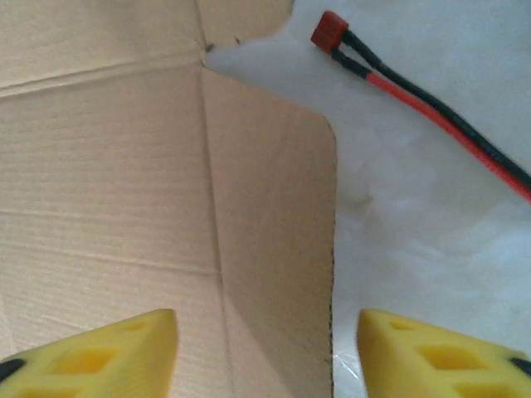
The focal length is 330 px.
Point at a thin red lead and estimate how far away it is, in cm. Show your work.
Pixel: (327, 36)
Edge pixels: (316, 26), (341, 38)
Apparent size = sqrt((341 - 316)**2 + (38 - 26)**2) = 28 px
True size ~ 1.2 cm
Depth = focal length * true size / apparent size = 330 * 1.2 / 28 = 14.1 cm
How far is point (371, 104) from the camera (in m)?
0.139
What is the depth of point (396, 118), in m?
0.135
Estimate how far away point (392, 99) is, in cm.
13.5
